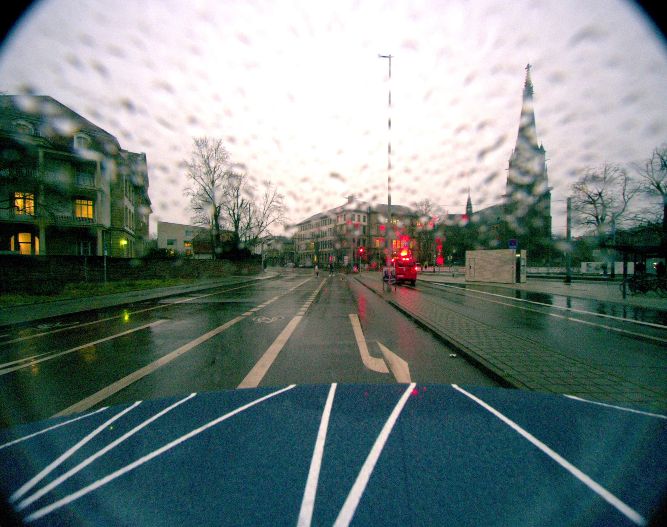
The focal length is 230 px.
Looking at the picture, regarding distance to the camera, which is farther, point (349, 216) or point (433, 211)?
point (349, 216)

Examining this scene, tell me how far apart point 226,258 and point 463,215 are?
65.5 metres

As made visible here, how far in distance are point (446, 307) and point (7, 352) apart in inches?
462

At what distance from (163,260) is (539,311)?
99.7 ft

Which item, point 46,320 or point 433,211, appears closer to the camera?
point 46,320

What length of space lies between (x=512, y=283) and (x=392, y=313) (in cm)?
1600

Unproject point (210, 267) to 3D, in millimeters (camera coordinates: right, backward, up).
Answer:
(-15570, -29341, -215)

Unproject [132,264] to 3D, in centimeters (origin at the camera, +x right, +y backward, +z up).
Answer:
(-1973, -2286, 20)

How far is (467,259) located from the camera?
2119 centimetres

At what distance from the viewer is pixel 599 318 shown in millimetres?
7453

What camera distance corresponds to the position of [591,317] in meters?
7.64

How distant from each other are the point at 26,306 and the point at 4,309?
0.69m

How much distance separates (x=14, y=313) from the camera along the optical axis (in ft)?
27.0

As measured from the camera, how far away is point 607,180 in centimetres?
4158

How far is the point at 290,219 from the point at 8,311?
29852mm

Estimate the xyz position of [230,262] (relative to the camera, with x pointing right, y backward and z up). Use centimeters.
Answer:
(-1433, -3223, 53)

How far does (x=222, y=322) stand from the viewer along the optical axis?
287 inches

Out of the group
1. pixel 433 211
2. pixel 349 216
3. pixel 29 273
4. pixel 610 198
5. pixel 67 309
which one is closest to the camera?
pixel 67 309

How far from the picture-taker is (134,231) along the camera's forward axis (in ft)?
131

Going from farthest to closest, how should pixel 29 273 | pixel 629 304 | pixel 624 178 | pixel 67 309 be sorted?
pixel 624 178 > pixel 29 273 > pixel 629 304 > pixel 67 309

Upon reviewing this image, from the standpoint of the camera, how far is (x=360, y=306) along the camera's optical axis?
9.12 meters

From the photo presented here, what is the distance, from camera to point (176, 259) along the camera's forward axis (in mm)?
25890

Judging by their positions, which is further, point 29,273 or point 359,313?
point 29,273
